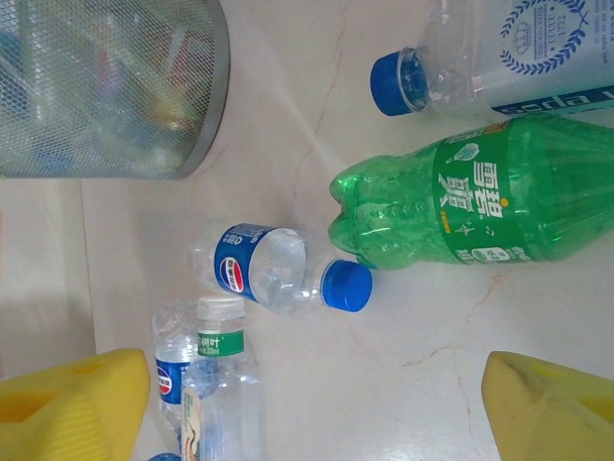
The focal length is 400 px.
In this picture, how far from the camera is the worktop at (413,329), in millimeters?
roughly 242 millimeters
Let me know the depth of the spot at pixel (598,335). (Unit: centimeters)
roughly 17.5 centimeters
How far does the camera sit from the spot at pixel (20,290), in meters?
roughly 0.682 meters
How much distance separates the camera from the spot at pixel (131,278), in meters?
roughly 0.562 meters
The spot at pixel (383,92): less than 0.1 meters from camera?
nope
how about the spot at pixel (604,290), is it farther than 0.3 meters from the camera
nope
